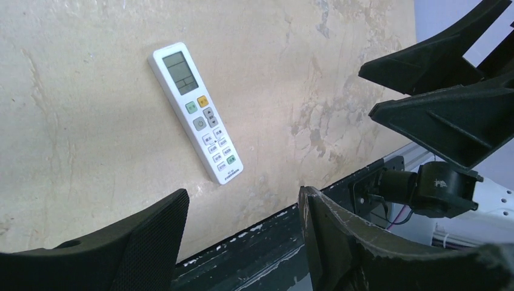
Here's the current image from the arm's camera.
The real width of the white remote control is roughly 3.7 centimetres.
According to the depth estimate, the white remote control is 24.2 centimetres from the camera.
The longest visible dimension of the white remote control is 14.7 centimetres.
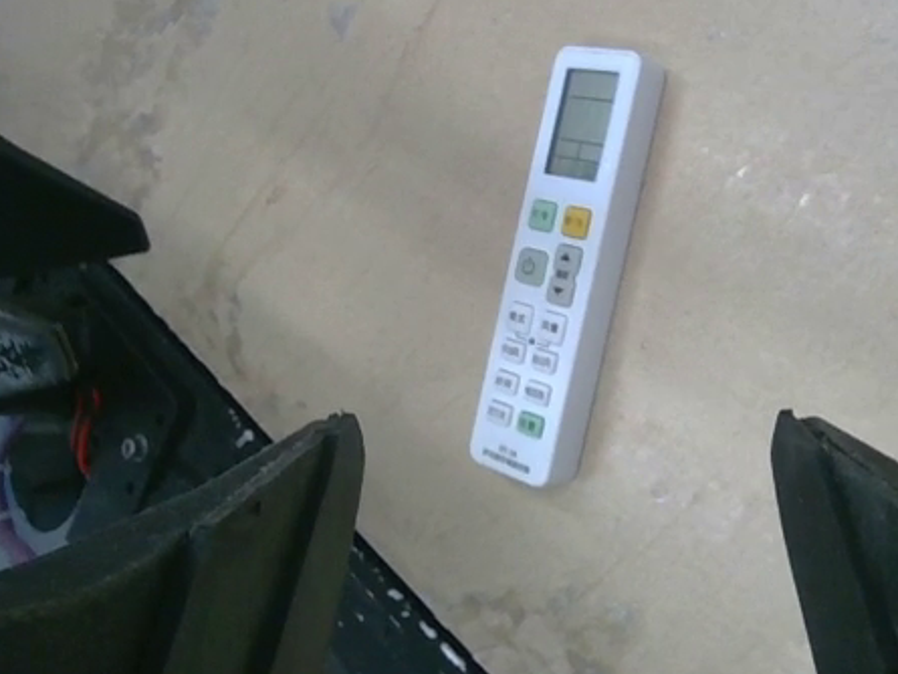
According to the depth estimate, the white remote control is 29.2 centimetres from the camera.
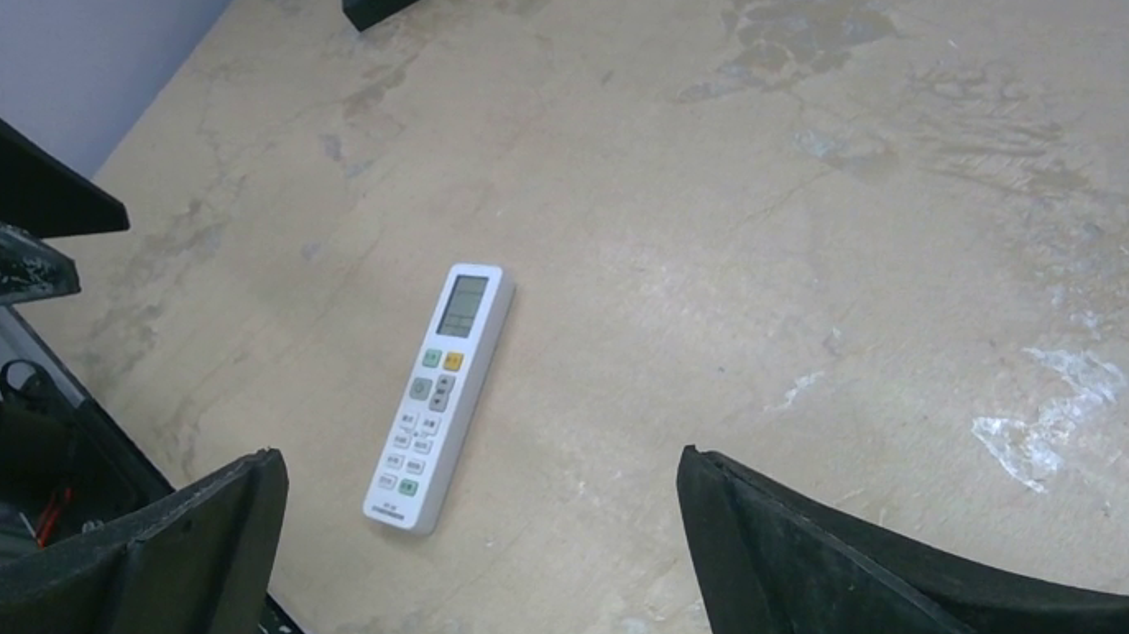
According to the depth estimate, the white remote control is 36.8 centimetres from the camera.
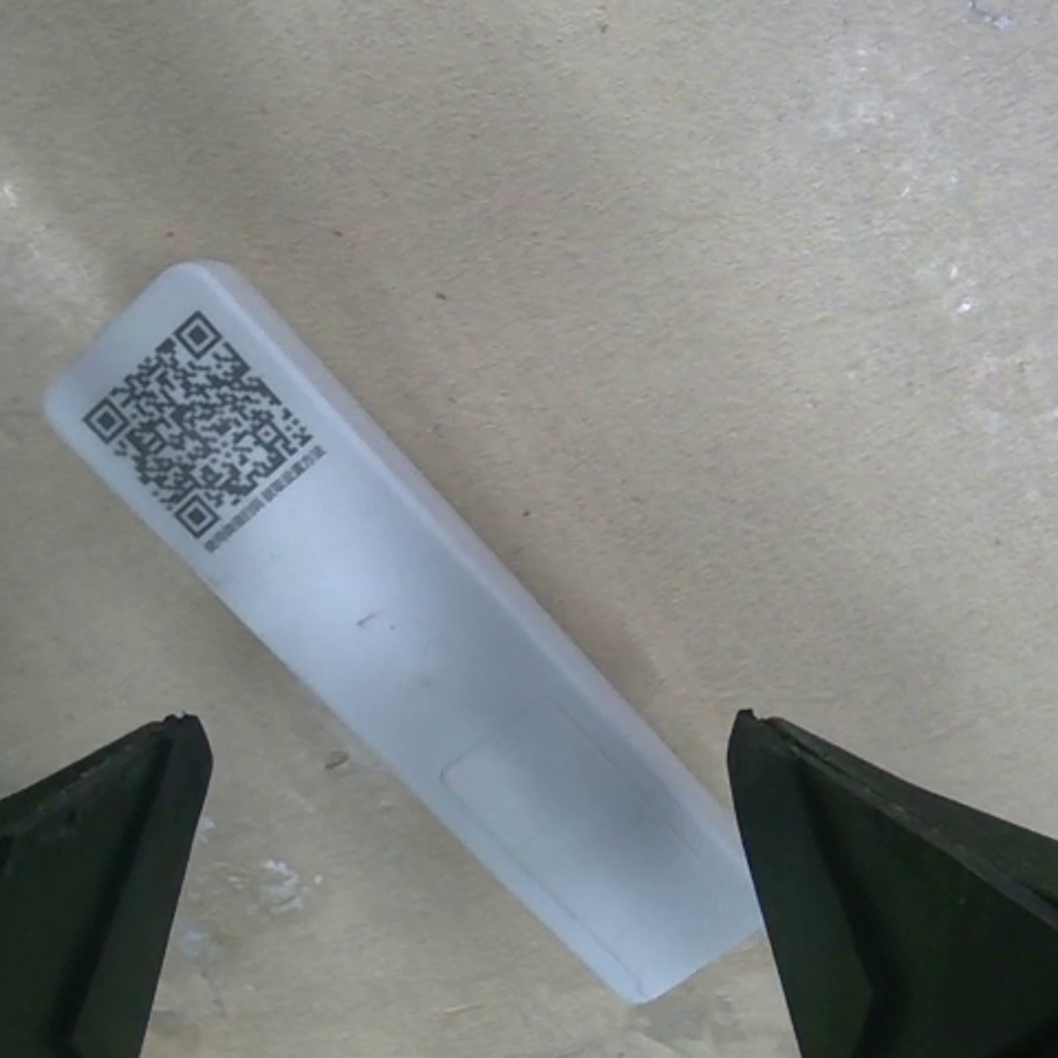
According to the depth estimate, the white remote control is 14.4 centimetres from the camera.
